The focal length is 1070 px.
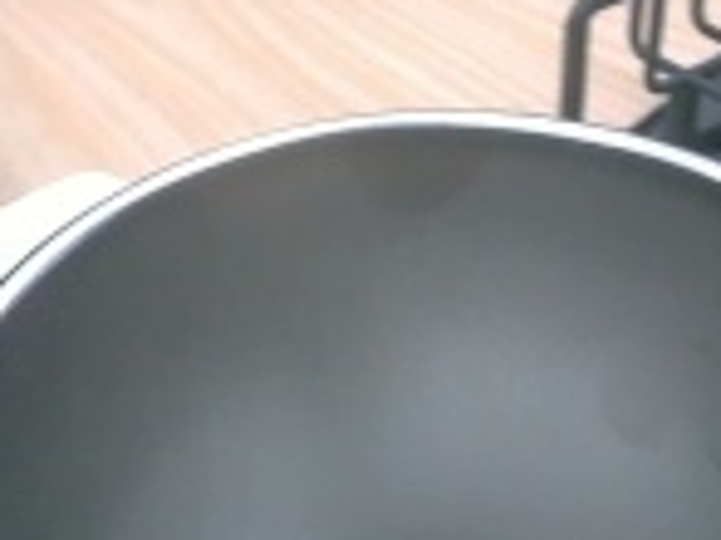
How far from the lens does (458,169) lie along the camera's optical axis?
0.342 feet

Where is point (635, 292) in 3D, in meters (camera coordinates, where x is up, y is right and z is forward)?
(-0.002, 0.026, 0.104)

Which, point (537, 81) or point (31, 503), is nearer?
point (31, 503)

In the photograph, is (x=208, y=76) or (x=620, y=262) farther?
(x=208, y=76)

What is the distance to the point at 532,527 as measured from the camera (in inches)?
4.69

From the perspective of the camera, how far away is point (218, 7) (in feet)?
1.224

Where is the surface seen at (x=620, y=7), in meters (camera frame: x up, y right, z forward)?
(0.089, 0.088, 0.358)

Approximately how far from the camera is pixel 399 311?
0.114 meters

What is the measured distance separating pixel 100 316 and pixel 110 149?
21.9 centimetres

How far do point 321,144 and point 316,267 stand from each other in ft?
0.045

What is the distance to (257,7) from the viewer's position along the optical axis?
1.219 feet

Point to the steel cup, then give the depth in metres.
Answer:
[468, 444], 0.119 metres

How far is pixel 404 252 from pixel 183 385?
0.085ft

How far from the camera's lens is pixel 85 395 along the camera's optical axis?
0.096 meters

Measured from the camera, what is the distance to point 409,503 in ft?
0.399

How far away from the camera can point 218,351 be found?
10.6cm
